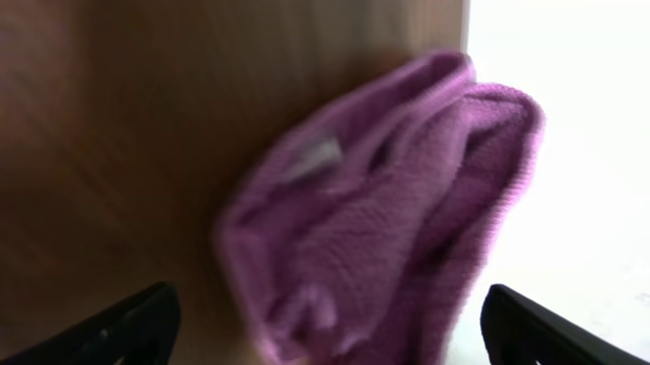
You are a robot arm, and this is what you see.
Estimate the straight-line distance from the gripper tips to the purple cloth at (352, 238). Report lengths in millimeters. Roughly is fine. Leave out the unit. 42
